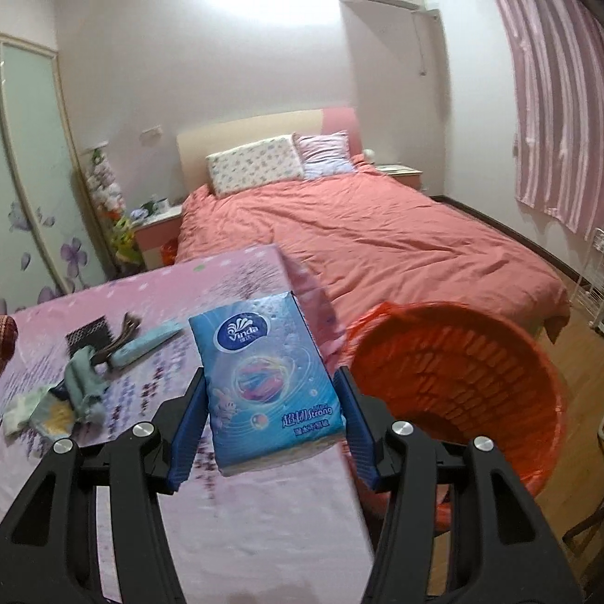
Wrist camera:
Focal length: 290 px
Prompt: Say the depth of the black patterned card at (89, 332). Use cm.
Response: Approx. 37.6 cm.

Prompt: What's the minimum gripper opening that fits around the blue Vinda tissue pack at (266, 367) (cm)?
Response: Approx. 4.6 cm.

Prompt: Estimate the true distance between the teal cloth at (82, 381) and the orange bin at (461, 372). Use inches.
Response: Approx. 19.6 in.

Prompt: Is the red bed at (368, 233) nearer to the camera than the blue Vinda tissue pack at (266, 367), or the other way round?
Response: The blue Vinda tissue pack.

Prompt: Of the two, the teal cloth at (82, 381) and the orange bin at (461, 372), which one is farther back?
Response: The orange bin.

